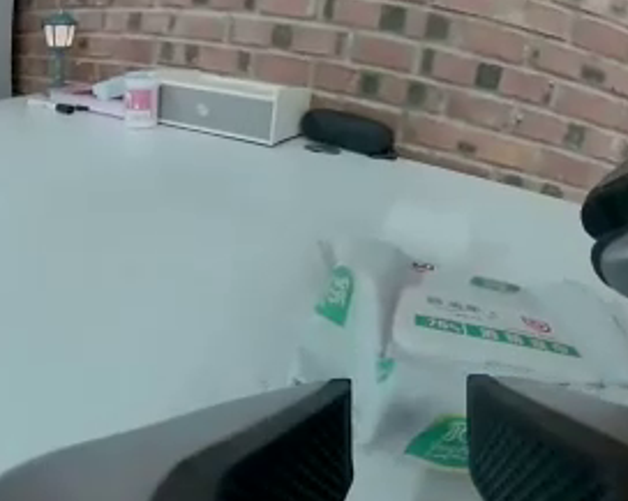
Prompt: What's the depth to the surface at [111, 271]? Tell me briefly.
Response: Roughly 0.230 m.

Prompt: As seen in the photo, which lies farther from the camera: the surface at [608, 47] or the pack at [509, 333]? Answer in a sentence.
Response: That would be the surface at [608, 47].

Prompt: ok so the surface at [148, 326] and the surface at [211, 86], which one is further away from the camera in this shot
Answer in a sentence.
Response: The surface at [211, 86] is further away.

